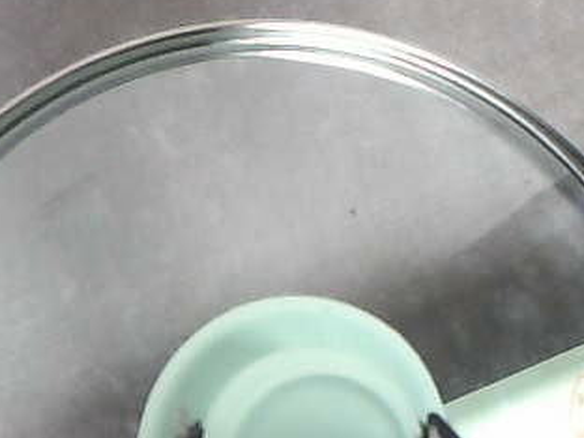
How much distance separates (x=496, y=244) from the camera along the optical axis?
0.36 meters

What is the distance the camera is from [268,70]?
0.37 metres

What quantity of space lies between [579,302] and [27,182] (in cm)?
23.7

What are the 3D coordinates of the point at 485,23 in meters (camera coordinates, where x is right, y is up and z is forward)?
(0.087, 0.088, 0.383)

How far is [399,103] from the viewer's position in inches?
14.67

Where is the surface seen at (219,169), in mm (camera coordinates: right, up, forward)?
(-31, 21, 362)

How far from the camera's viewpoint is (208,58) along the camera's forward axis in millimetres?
158

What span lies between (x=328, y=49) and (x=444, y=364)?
22.0cm

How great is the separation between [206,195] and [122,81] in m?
0.20

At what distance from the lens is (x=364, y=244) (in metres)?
0.36

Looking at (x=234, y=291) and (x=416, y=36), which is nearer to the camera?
(x=234, y=291)

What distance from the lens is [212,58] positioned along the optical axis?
158 millimetres

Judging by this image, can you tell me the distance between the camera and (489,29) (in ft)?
1.26

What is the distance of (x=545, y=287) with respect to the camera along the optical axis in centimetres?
36.0

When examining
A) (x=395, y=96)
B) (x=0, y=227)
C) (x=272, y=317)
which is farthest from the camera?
(x=395, y=96)

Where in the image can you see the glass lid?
[77,242]

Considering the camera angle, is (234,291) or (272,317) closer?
(272,317)

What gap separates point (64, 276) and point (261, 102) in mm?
110
